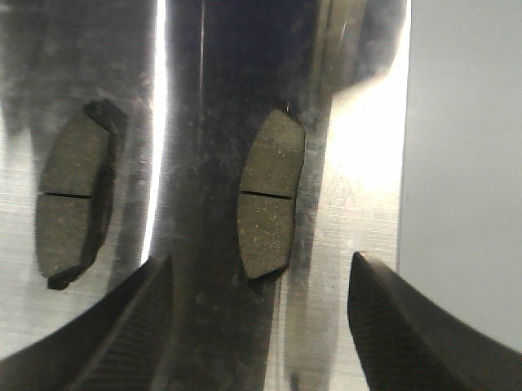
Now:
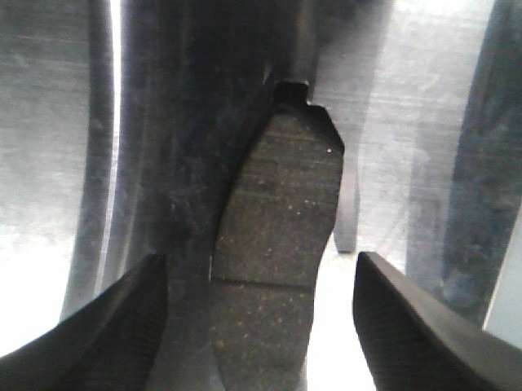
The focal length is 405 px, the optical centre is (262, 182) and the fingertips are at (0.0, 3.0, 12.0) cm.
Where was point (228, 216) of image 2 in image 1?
[249, 156]
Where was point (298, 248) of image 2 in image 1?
[284, 174]
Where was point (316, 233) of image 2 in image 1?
[292, 166]
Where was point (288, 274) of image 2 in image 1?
[279, 188]
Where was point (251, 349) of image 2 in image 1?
[259, 235]
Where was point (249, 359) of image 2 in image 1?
[258, 243]
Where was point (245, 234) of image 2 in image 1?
[257, 166]
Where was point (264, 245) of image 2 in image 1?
[266, 172]
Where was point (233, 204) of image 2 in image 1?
[252, 150]
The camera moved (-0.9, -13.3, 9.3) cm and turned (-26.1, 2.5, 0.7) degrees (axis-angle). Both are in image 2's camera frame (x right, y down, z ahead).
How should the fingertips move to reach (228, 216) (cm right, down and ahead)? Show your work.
In image 1: (249, 156)
Lens distortion: small
Without the rotation = (249, 156) rotated by (26.1, -2.5, -0.7) degrees = (226, -50)
Shift in y = -50 - 216 = -266 px
Pixels from centre = -50 - 182 = -232 px
Depth = (focal length · move down - pixels from centre · move ahead) / shift = (405 · (-13.3) - (-232) · 9.3) / (-266) = (-5386.5 - (-2157.6)) / (-266) = -3228.9 / (-266) = 12.1 cm
Right of the camera = (x - centre x) · depth / focal length = (228 - 262) · 12.1 / 405 = -1.0 cm
Down from the camera = (y - centre y) · depth / focal length = (216 - 182) · 12.1 / 405 = 1.0 cm
From the fingertips = (right, down, depth) - fingertips = (-1.0, 1.0, 12.1) - (0.0, 3.0, 12.0) = (-1.0, -2.0, 0.1) cm
If I closed now, would that point be between the fingertips? no
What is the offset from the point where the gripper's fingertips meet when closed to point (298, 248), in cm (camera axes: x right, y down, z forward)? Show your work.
In image 1: (284, 174)
Lens distortion: small
Without the rotation = (284, 174) rotated by (26.1, -2.5, -0.7) degrees = (266, -26)
Shift in y = -26 - 248 = -274 px
Pixels from centre = -26 - 182 = -208 px
Depth = (focal length · move down - pixels from centre · move ahead) / shift = (405 · (-13.3) - (-208) · 9.3) / (-274) = (-5386.5 - (-1934.4)) / (-274) = -3452.1 / (-274) = 12.6 cm
Right of the camera = (x - centre x) · depth / focal length = (298 - 262) · 12.6 / 405 = 1.1 cm
Down from the camera = (y - centre y) · depth / focal length = (248 - 182) · 12.6 / 405 = 2.1 cm
From the fingertips = (right, down, depth) - fingertips = (1.1, 2.1, 12.6) - (0.0, 3.0, 12.0) = (1.1, -0.9, 0.6) cm
If I closed now, would that point be between the fingertips? maybe
